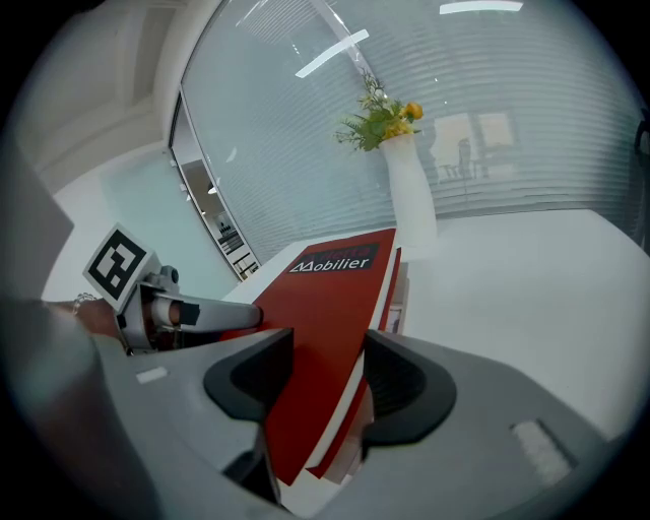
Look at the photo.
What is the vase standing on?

A white tabletop

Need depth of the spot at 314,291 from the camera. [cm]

15.3

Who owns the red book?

Can't tell from the photo

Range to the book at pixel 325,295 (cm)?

14.4

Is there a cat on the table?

No, there isn't

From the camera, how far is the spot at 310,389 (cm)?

8.6

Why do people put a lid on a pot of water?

A lid traps heat so the water boils faster.

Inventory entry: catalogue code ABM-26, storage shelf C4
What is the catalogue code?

The catalogue code is ABM-26.

